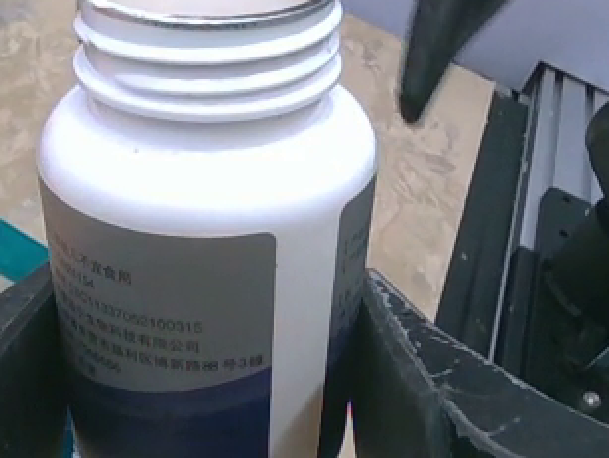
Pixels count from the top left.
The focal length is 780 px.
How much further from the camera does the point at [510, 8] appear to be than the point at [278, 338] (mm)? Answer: 579 mm.
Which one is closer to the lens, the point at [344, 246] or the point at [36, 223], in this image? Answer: The point at [344, 246].
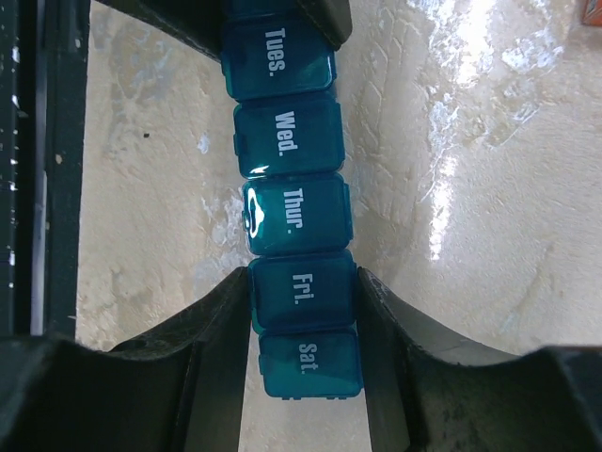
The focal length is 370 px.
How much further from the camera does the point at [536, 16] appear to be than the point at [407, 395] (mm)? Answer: 75 mm.
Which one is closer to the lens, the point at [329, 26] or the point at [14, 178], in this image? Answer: The point at [329, 26].
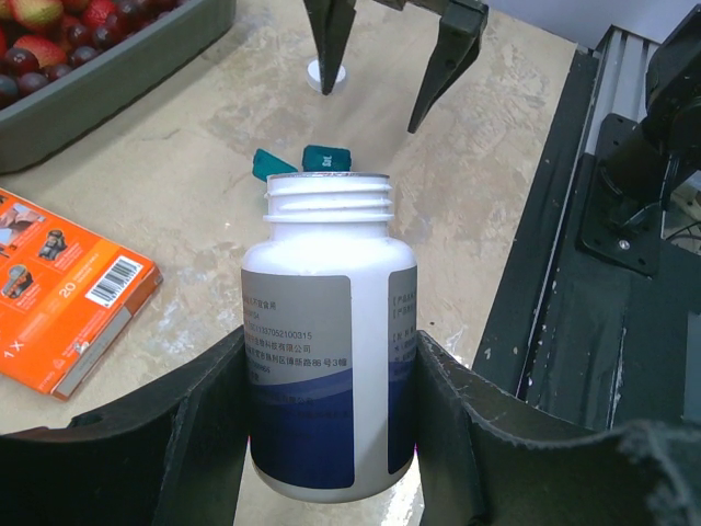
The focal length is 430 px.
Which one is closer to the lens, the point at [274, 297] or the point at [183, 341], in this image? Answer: The point at [274, 297].
